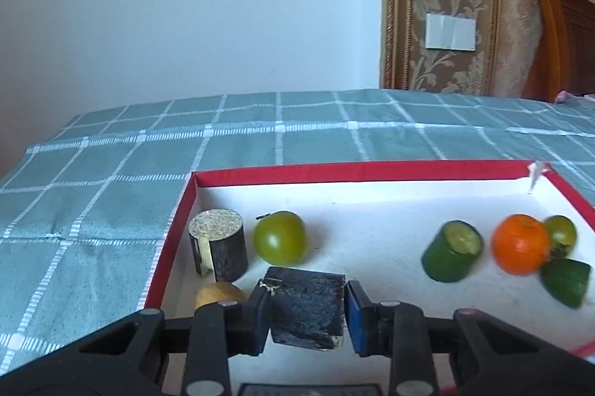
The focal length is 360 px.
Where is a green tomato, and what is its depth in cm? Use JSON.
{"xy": [279, 233], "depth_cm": 20.8}
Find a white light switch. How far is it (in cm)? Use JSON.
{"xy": [444, 32], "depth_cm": 77.1}
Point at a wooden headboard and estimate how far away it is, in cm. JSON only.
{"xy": [588, 51], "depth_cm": 94.7}
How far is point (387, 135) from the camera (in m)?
0.415
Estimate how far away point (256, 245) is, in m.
0.213
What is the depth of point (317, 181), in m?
0.275
